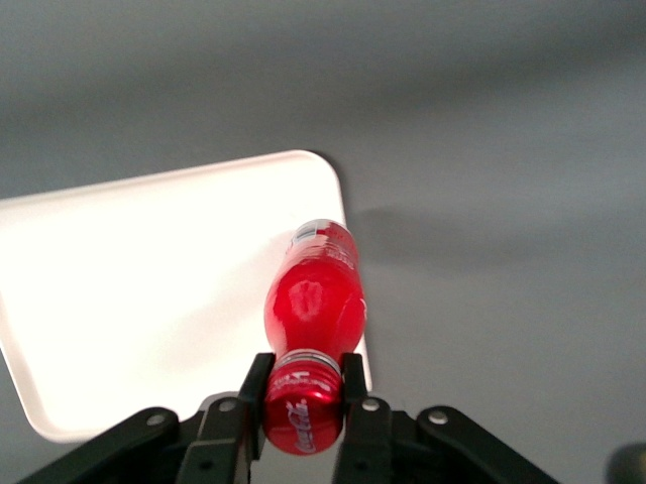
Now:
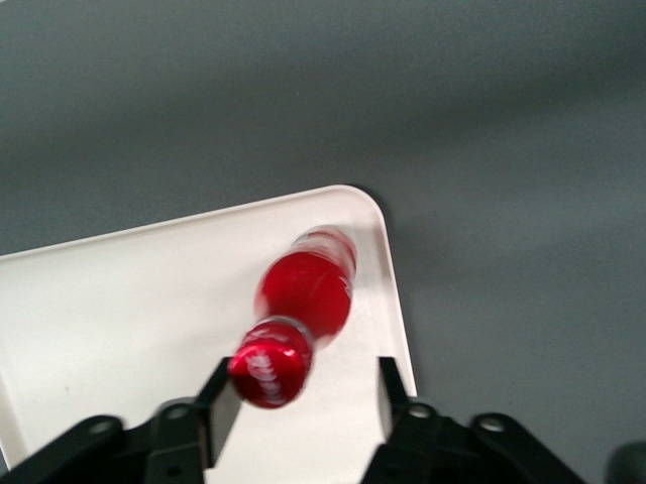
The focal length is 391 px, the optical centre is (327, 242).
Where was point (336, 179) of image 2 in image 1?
[298, 144]
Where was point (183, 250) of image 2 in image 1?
[165, 201]
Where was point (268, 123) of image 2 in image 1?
[242, 93]
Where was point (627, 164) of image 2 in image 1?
[545, 145]
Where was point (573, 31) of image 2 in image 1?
[506, 26]
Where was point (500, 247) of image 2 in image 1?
[436, 211]
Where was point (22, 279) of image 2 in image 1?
[23, 222]
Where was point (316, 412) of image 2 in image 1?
hidden
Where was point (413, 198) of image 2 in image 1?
[364, 165]
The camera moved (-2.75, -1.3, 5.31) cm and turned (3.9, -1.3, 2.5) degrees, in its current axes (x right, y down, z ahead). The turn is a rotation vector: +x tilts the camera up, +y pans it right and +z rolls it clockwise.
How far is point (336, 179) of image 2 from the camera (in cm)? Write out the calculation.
Match in image 1: (298, 144)
Lens distortion: small
Corrected for the turn = (298, 144) rotated by (-3.9, 1.3, -2.5) degrees = (304, 173)
Disparity in x = 304 - 336 = -32 px
Pixels from centre = 304 - 327 = -23 px
Depth = (focal length · move right - pixels from centre · move ahead) / disparity = (391 · (-2.75) - (-23) · 5.31) / (-32) = (-1075.25 - (-122.13)) / (-32) = -953.12 / (-32) = 29.8 cm
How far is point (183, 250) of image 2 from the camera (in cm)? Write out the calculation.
Match in image 1: (165, 201)
Lens distortion: small
Corrected for the turn = (165, 201) rotated by (-3.9, 1.3, -2.5) degrees = (175, 235)
Disparity in y = 235 - 250 = -15 px
Pixels from centre = 235 - 242 = -7 px
Depth = (focal length · move down - pixels from centre · move ahead) / disparity = (391 · (-1.3) - (-7) · 5.31) / (-15) = (-508.3 - (-37.17)) / (-15) = -471.13 / (-15) = 31.4 cm
